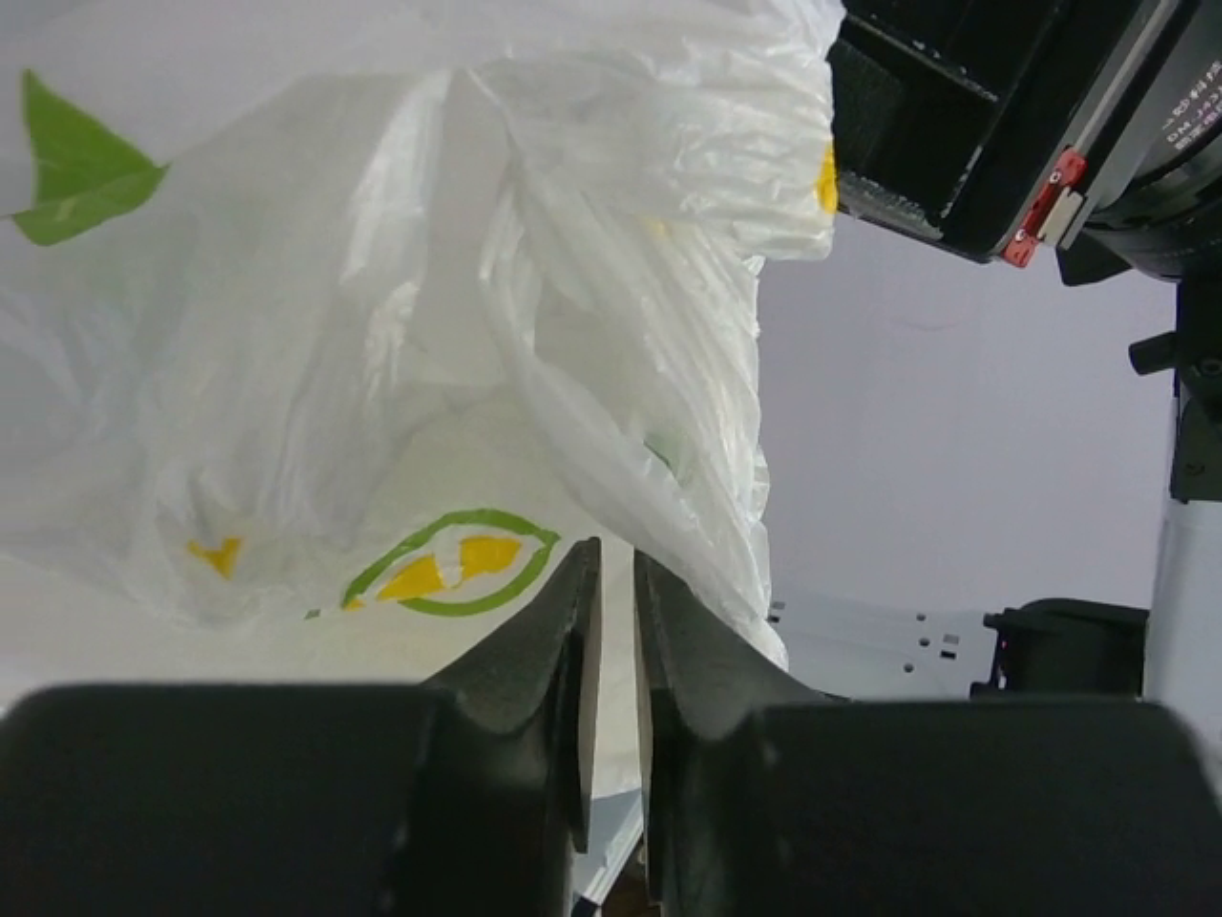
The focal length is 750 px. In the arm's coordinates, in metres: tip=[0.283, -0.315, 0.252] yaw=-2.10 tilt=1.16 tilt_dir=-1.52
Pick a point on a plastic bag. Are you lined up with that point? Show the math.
Plastic bag: at (379, 281)
Spot straight below the gripper: (469, 520)
Offset right in the image ~ -0.035 m
Offset up in the image ~ 0.056 m
Image right, in the arm's axes = (cos(yaw), sin(yaw)) = (cos(-2.10), sin(-2.10)) = (-0.505, -0.863)
Image up, in the arm's axes = (-sin(yaw), cos(yaw)) = (0.863, -0.505)
Move = offset right * image right + offset up * image up = -0.035 * (-0.505, -0.863) + 0.056 * (0.863, -0.505) = (0.066, 0.002) m
Goal = tip + move = (0.283, -0.315) + (0.066, 0.002) = (0.349, -0.313) m
Length of the move = sqrt(0.066**2 + 0.002**2) = 0.066 m
Lined up (within 0.02 m)? 0.066 >= 0.02, so no
